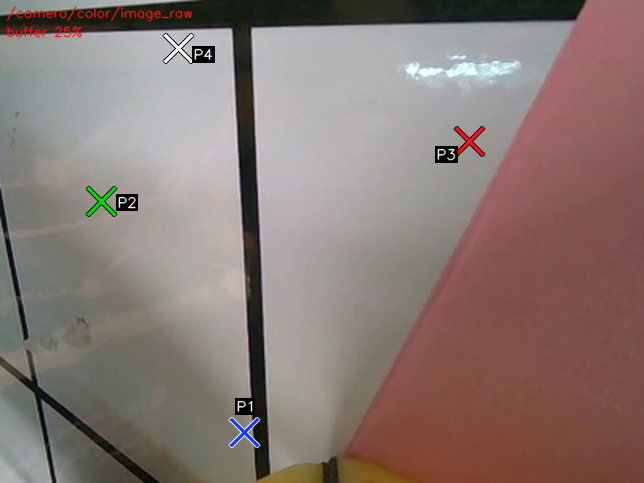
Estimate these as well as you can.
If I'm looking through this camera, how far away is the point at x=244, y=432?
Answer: 0.109m
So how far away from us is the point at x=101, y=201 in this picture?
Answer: 0.125m
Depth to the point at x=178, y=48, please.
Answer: 0.096m
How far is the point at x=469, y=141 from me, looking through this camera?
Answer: 0.067m
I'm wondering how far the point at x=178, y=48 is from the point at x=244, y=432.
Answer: 0.066m
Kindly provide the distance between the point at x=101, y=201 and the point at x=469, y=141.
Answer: 0.084m
